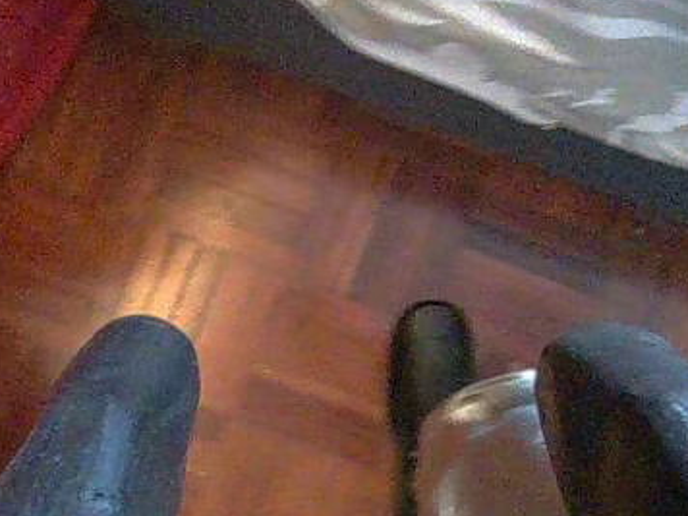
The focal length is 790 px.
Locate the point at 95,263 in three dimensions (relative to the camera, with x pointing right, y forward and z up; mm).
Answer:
(-206, 630, -5)

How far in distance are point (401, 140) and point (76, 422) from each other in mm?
592

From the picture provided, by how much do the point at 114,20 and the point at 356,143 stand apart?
0.721 feet

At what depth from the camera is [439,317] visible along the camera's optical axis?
0.623 m

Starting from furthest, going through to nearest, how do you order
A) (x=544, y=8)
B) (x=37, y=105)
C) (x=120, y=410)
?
(x=37, y=105), (x=544, y=8), (x=120, y=410)

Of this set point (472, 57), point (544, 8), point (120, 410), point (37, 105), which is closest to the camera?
point (120, 410)

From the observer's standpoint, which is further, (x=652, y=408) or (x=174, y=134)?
(x=174, y=134)

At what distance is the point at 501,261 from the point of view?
0.648 m

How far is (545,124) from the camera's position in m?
0.455

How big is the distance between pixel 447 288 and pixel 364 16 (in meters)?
0.299

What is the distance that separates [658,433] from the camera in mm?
72

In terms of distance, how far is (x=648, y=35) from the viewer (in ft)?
1.103

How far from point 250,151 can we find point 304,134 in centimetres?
4.7

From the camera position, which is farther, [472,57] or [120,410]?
[472,57]

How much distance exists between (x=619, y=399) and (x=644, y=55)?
306mm

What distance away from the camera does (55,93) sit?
62.7 centimetres

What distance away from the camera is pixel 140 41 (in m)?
0.635

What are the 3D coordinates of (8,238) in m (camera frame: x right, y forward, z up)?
(-0.277, 0.625, 0.016)

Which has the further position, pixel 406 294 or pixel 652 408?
pixel 406 294

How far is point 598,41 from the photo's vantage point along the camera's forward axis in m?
0.350

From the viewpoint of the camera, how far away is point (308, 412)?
0.635 m

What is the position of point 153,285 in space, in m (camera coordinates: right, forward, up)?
(-0.159, 0.632, -0.023)

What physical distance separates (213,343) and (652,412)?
57.8 cm
